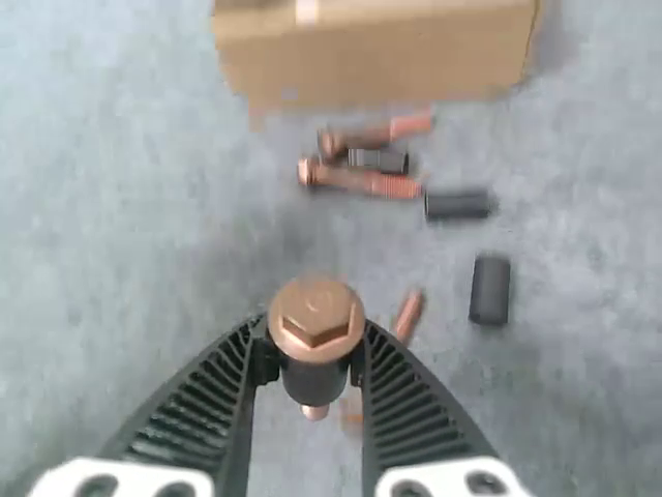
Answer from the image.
whats closer to the camera the copper hex-head bolt at (316, 311) or the surface at (269, 133) The copper hex-head bolt at (316, 311)
What distance is there between the surface at (269, 133) and the copper hex-head bolt at (316, 311)? About 25.0 cm
I need to know: is the surface at (398, 150) over 70 cm from the camera? No
From the viewpoint of this shot, is the surface at (16, 212) under 50 cm away? Yes
Can you measure the surface at (398, 150) to the surface at (394, 329)? About 12.3 cm
distance the surface at (94, 346) and the surface at (280, 272) About 11.7 cm
